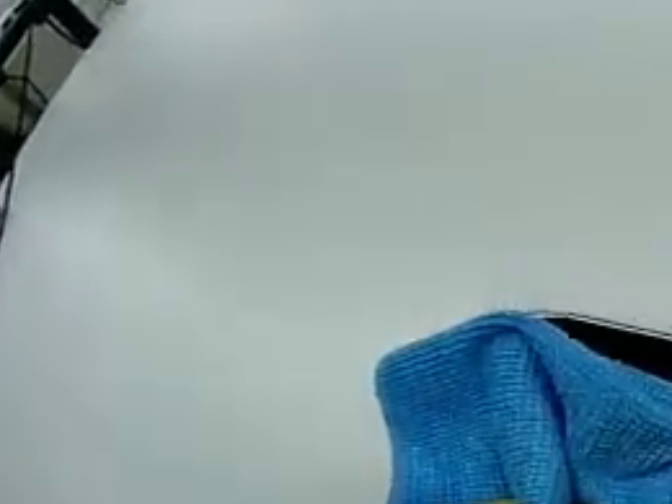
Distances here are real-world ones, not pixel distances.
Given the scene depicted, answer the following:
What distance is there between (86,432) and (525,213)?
0.751 ft

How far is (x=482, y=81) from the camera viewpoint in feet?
0.691

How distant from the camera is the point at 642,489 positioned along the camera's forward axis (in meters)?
0.091

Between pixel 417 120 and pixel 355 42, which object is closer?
pixel 417 120

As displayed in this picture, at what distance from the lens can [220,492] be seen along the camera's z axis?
18.6 cm

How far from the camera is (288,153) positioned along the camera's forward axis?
24.9 cm

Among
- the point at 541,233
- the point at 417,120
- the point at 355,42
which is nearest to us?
the point at 541,233

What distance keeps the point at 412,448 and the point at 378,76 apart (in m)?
0.178

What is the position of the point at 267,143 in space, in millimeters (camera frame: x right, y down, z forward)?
(-35, -52, 262)

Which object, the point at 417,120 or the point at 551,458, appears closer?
the point at 551,458

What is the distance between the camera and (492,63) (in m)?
0.213

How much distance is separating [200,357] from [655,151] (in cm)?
19.1

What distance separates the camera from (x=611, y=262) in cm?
14.8

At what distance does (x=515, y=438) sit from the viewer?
102mm

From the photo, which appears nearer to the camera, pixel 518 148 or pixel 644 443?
pixel 644 443

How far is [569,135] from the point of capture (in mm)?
177

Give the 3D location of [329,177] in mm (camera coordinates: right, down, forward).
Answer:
(-3, -31, 228)

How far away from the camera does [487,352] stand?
113 millimetres

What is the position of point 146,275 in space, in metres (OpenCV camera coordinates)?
(-0.098, 0.011, 0.266)

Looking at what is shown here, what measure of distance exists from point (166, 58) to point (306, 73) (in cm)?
17.4

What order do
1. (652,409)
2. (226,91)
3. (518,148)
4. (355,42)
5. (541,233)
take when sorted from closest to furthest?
(652,409)
(541,233)
(518,148)
(355,42)
(226,91)

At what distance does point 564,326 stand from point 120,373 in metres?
0.203

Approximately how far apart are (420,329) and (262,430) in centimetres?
6.9
